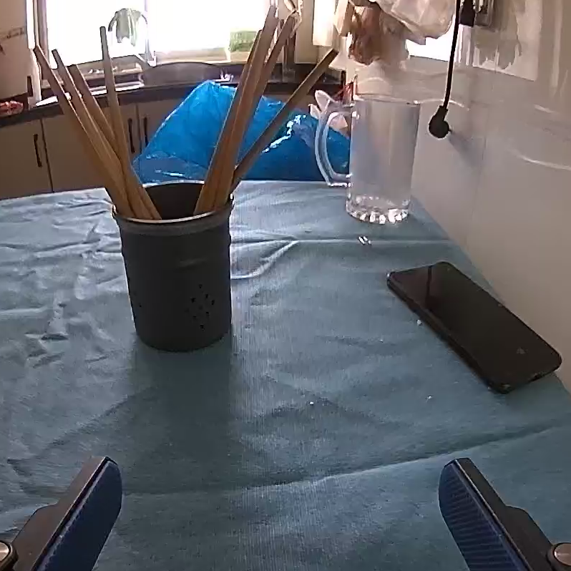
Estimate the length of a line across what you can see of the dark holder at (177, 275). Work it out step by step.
True size ≈ 7.0 cm
Edge pixels: (125, 266), (230, 266)
Size in pixels = 230 - 125 = 105 px
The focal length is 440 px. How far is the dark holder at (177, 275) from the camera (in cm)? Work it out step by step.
Depth = focal length · true size / size in pixels = 440 · 7.0 / 105 = 29.3 cm
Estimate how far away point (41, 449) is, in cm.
23.1
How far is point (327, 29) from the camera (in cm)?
132.8
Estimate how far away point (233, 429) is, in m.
0.25
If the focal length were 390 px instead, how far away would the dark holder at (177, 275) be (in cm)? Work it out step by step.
Depth = focal length · true size / size in pixels = 390 · 7.0 / 105 = 26.0 cm
